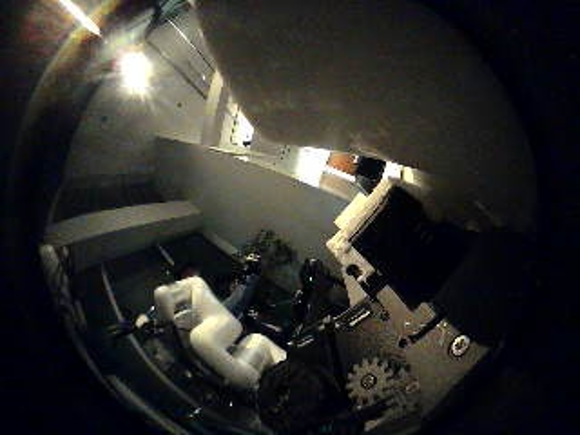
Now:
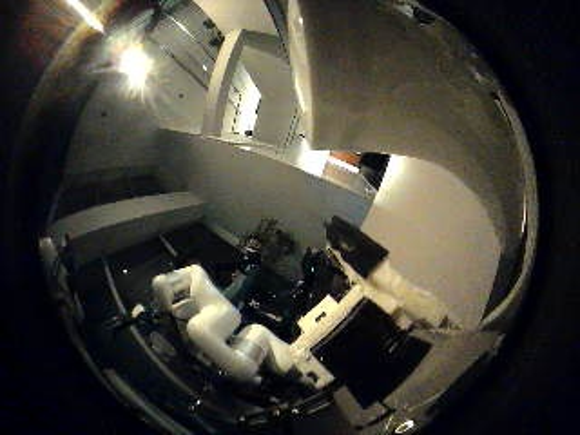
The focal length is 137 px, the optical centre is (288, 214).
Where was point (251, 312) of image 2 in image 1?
[250, 323]
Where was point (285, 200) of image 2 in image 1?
[283, 210]
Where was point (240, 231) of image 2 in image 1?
[238, 241]
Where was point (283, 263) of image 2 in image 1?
[282, 273]
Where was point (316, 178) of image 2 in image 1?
[313, 188]
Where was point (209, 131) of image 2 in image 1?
[208, 141]
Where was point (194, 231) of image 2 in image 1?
[193, 240]
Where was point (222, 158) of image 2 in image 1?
[220, 168]
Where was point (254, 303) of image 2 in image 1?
[253, 314]
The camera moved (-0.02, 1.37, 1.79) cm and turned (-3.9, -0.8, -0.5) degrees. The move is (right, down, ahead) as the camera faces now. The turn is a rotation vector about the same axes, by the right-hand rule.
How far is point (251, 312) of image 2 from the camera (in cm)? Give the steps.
Match in image 1: (250, 323)
Lens distortion: too large to triangulate
Depth by eye ~ 75.2 cm
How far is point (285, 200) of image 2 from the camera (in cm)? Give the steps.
Match in image 1: (283, 210)
Lens distortion: small
With the camera's turn undone = (283, 210) rotated by (3.9, 0.8, 0.5) degrees = (285, 201)
Shift in y = 201 - 200 = 1 px, too small to triangulate
Depth by eye ~ 212.3 cm
